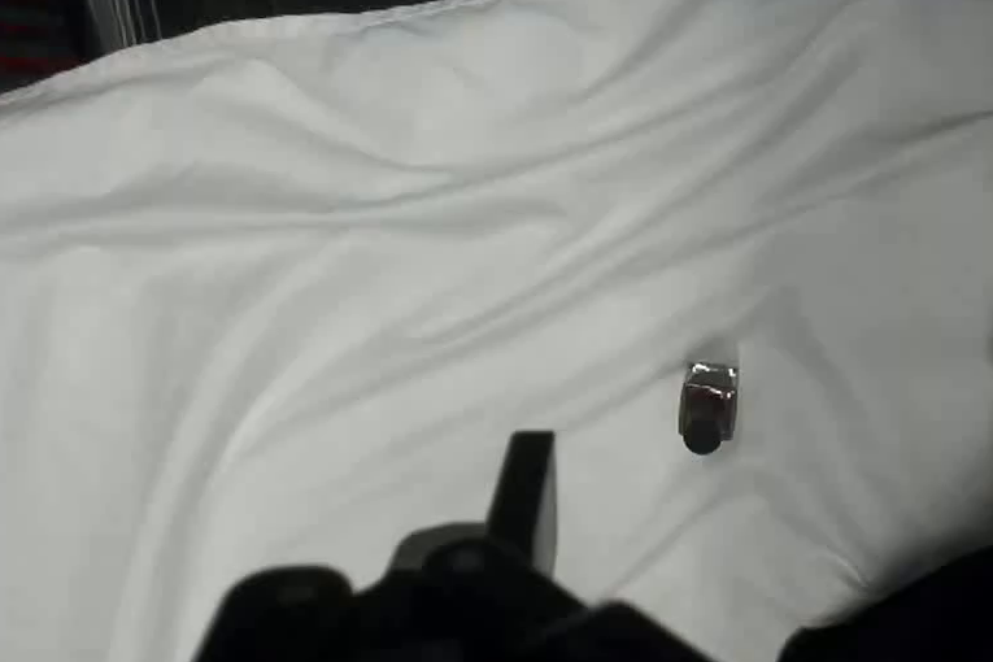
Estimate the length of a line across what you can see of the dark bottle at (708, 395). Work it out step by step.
True size ≈ 4.8 cm
Edges: (703, 455), (712, 362)
Size in the image = √((712 - 703)² + (455 - 362)²) = 93 px
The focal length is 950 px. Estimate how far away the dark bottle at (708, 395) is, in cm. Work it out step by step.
Distance from the camera = focal length × true size / size in the image = 950 × 4.8 / 93 = 49.0 cm
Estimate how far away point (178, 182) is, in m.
0.52
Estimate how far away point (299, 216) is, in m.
0.51
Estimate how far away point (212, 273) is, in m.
0.52
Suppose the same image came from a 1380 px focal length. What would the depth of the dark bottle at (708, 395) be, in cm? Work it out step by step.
Distance from the camera = focal length × true size / size in the image = 1380 × 4.8 / 93 = 71.2 cm
